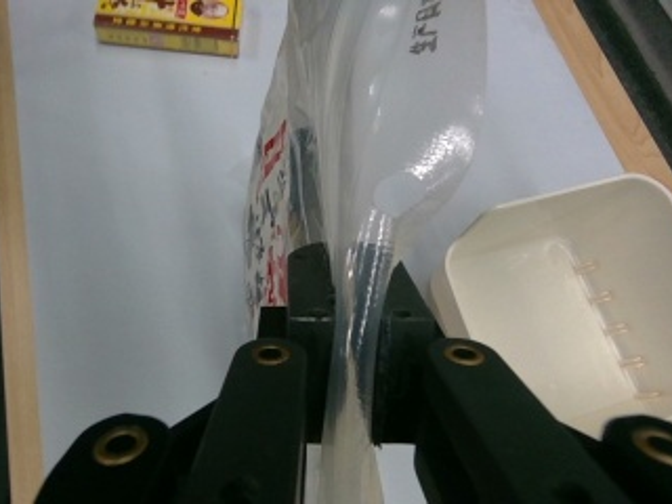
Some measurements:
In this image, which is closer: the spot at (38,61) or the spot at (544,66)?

the spot at (38,61)

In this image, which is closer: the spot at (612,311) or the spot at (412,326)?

the spot at (412,326)

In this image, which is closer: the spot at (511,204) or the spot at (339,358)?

the spot at (339,358)

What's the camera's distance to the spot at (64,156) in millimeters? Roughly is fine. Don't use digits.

three hundred forty-two millimetres

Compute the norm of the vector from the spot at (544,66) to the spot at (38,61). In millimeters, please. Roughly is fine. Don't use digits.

four hundred sixty-two millimetres

